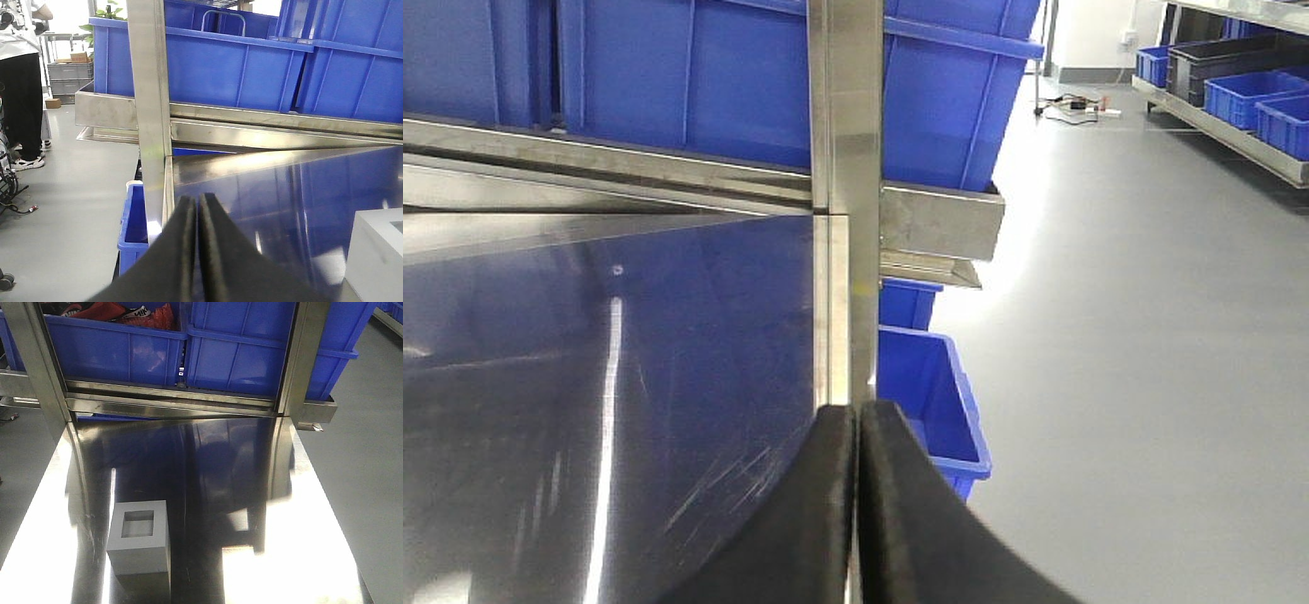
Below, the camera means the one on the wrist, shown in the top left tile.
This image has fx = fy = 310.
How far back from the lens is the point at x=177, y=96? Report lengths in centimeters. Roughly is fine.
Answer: Approx. 68 cm
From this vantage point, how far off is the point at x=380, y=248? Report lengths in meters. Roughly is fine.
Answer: Approx. 0.27 m
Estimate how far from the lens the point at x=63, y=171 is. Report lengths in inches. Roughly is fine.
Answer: Approx. 93 in
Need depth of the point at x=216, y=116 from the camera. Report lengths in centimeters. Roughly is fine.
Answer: Approx. 67 cm
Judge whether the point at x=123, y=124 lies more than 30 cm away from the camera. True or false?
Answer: True
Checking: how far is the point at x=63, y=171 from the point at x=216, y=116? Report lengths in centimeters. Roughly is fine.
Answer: Approx. 200 cm
